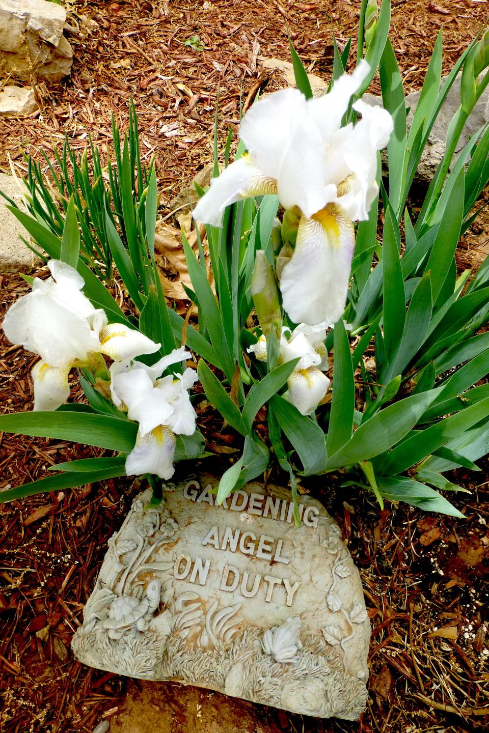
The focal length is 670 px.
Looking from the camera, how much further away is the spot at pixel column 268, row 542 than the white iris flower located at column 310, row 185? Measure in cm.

20.8

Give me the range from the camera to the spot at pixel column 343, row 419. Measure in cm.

49.5

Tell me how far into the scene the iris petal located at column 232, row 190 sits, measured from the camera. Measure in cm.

38.5

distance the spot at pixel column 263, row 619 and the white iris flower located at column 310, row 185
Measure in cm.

35.5

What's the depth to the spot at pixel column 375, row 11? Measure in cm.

53.5

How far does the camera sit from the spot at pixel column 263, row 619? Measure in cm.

54.5

